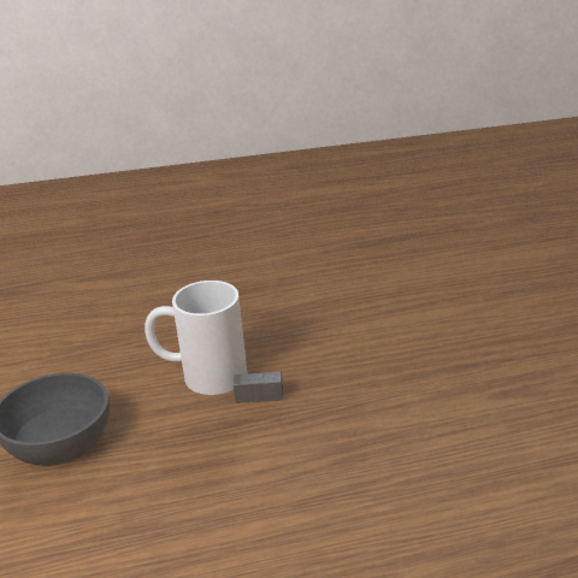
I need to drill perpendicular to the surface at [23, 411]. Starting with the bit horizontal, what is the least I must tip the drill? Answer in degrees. 24°
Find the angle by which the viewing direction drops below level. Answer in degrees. 32°
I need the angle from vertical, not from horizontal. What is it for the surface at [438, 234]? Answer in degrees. 90°
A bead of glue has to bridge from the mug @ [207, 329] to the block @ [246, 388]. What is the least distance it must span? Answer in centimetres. 0.7 cm
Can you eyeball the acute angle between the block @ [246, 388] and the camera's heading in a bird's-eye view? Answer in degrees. 88°
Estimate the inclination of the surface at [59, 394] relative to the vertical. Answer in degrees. 20°
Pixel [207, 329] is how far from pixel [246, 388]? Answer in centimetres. 7.6 cm
